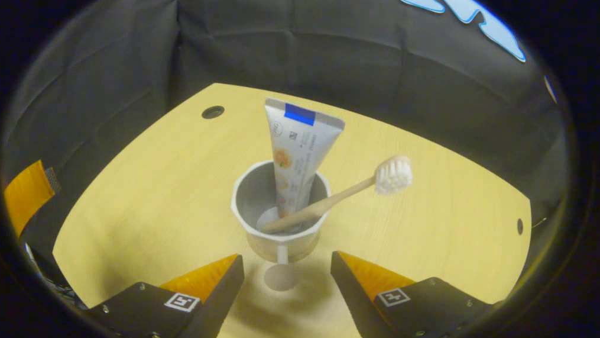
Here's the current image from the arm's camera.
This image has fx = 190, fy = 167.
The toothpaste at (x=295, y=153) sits 4.5 in from the camera.
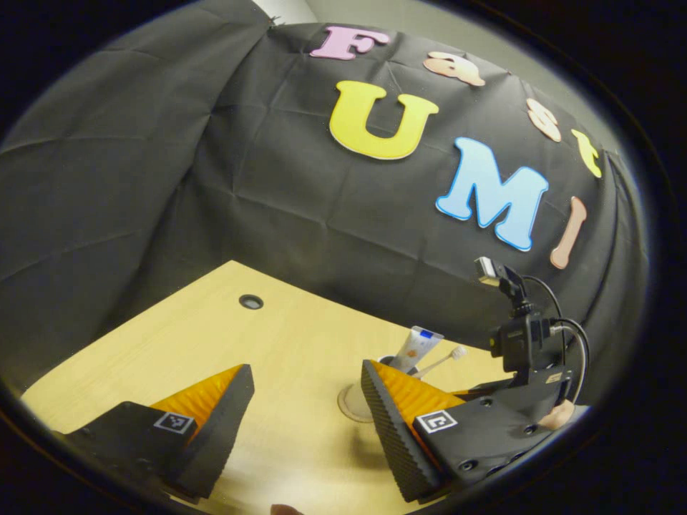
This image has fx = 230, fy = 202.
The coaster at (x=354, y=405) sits 12.4 in from the camera.
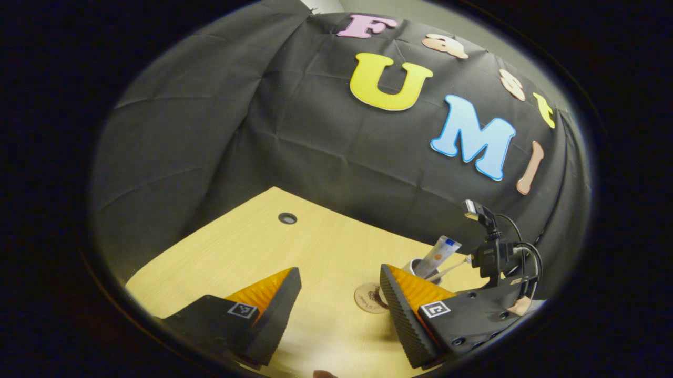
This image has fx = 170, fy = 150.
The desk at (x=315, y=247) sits 17.5 in from the camera.
